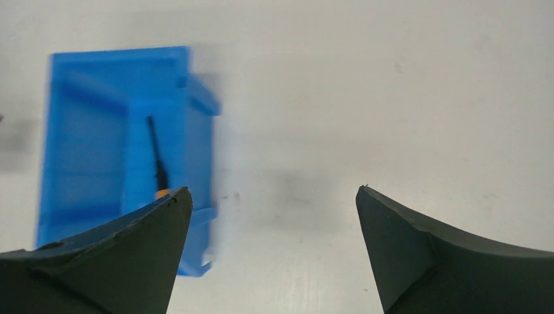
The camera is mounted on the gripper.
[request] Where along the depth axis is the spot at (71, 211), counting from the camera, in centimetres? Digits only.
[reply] 30.1
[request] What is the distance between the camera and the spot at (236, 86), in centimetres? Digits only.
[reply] 38.9
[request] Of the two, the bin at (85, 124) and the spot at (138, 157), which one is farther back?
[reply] spot at (138, 157)
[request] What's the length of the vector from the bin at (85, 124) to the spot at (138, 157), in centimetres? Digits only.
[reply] 8.2
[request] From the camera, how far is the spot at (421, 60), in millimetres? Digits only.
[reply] 362
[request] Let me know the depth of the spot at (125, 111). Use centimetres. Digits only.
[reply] 37.9
